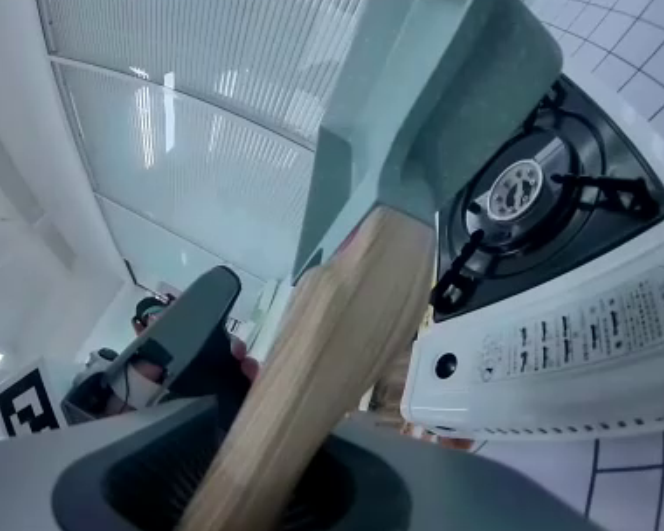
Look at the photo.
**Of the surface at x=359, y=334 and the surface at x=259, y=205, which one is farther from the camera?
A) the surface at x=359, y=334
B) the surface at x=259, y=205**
B

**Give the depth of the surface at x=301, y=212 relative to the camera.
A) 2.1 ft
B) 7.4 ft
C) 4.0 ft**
C

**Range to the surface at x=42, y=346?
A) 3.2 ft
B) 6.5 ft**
B

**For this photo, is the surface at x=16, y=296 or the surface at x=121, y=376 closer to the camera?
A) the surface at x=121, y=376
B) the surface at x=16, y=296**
A

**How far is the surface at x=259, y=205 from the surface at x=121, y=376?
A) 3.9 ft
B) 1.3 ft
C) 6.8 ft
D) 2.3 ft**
A

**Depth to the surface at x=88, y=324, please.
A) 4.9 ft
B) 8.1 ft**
B

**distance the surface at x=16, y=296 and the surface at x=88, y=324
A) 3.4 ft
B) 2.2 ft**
A

